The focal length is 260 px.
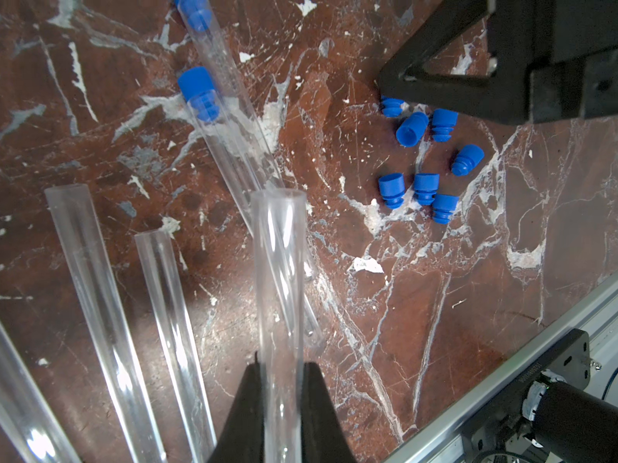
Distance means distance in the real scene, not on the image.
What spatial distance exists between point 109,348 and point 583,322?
18.84 inches

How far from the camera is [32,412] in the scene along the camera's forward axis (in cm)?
10.9

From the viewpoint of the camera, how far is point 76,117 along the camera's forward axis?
4.25 inches

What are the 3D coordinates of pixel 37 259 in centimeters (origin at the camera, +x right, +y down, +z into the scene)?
(-12.3, 1.2, 10.6)

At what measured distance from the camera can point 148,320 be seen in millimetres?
129

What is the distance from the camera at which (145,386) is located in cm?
13.1

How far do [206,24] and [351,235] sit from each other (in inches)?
5.45

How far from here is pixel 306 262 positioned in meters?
0.169

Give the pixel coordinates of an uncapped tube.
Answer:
(277, 260)

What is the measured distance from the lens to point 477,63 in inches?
8.74

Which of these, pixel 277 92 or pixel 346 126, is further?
pixel 346 126

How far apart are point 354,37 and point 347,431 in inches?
10.13

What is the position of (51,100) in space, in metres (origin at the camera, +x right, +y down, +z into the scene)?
(-0.114, -0.054, 0.103)

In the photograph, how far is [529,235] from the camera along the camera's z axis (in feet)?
0.915

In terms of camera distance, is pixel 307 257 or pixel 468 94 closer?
pixel 468 94

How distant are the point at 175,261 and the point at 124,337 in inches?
1.70

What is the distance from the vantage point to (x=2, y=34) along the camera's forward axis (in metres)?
0.094

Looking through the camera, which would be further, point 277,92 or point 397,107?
point 397,107
